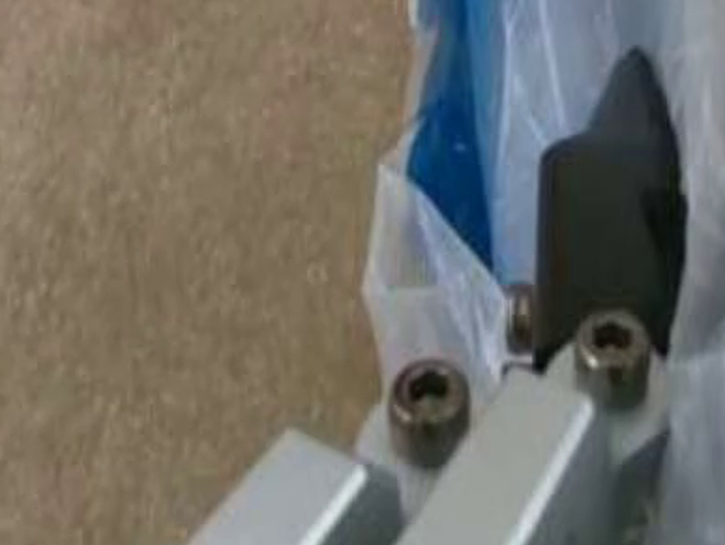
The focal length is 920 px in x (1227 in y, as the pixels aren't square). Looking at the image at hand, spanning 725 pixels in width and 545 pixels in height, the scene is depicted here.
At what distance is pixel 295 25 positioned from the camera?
434mm

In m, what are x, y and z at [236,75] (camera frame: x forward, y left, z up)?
(0.429, 0.054, 0.067)

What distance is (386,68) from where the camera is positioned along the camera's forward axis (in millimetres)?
427

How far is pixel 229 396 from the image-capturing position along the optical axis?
0.394 meters

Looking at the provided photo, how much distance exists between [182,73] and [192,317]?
0.279 feet

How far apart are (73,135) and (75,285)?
0.167 feet

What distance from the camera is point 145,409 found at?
39.4 centimetres

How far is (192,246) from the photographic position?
41.0 cm

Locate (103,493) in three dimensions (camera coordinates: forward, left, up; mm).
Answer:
(388, 94, -61)

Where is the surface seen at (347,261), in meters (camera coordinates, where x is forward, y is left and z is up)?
(0.406, 0.004, 0.004)

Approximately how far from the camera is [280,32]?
0.434 m

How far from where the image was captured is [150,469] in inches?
15.29

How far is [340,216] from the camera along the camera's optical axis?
410 mm

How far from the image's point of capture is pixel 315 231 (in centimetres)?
41.0
